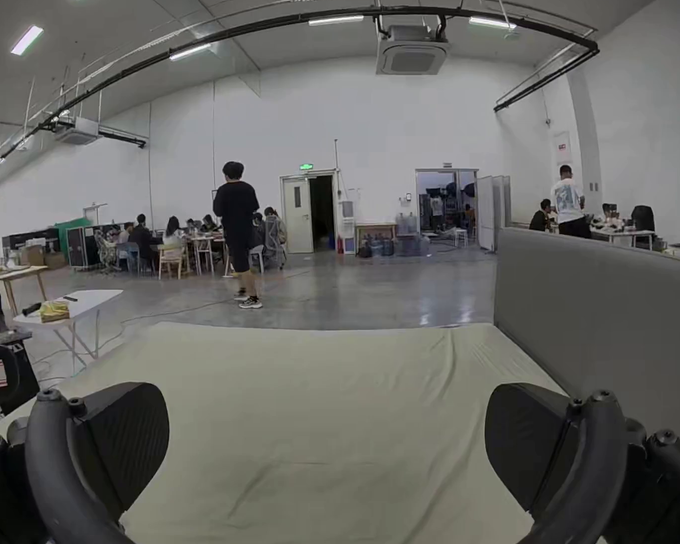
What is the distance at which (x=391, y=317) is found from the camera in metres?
2.94

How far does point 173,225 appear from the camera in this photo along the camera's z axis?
4805 mm

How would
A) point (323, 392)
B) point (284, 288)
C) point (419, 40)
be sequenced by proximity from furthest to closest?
1. point (284, 288)
2. point (419, 40)
3. point (323, 392)

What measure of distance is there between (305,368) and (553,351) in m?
0.96

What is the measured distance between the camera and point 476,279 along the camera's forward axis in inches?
163.89

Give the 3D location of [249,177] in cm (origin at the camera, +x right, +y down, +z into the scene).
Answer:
(-238.9, -249.3, 695.8)

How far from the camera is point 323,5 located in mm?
3710

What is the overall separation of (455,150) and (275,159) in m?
4.67

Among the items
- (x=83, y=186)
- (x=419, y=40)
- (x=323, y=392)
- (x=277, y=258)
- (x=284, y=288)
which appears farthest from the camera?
(x=83, y=186)

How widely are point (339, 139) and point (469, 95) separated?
3783mm

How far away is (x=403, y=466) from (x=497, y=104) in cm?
840.1

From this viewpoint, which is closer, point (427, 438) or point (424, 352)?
point (427, 438)

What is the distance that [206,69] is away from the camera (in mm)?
5703

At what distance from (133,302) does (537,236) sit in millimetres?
4529

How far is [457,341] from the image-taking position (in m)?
1.23

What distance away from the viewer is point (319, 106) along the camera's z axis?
6464 mm

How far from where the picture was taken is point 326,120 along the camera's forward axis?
6532 mm

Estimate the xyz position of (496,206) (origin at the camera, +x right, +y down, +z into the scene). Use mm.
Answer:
(3571, -1427, 5722)

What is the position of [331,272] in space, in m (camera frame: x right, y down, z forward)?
(-0.155, 0.001, 5.213)

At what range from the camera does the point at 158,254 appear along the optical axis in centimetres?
517.0

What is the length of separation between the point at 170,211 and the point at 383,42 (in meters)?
7.32

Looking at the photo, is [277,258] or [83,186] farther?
[83,186]

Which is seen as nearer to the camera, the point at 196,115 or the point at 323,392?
the point at 323,392
